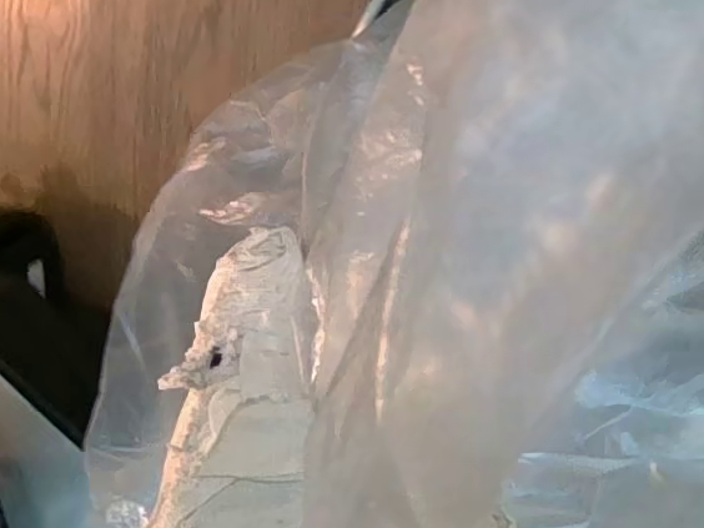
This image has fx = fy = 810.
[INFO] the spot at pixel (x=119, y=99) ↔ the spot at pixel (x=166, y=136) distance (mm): 54
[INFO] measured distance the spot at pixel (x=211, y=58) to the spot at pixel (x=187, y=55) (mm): 21
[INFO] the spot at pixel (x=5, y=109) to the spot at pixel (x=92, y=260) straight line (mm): 160
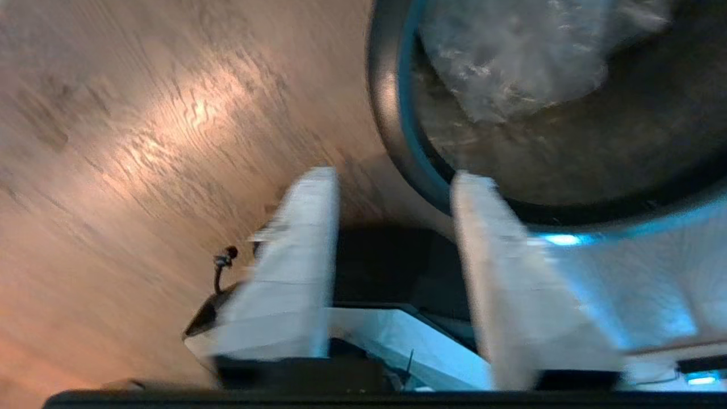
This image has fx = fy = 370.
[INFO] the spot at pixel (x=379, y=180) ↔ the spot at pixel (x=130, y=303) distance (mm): 881
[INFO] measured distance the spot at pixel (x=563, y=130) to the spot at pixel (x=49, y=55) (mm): 809
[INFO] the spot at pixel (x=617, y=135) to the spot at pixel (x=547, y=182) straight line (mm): 112
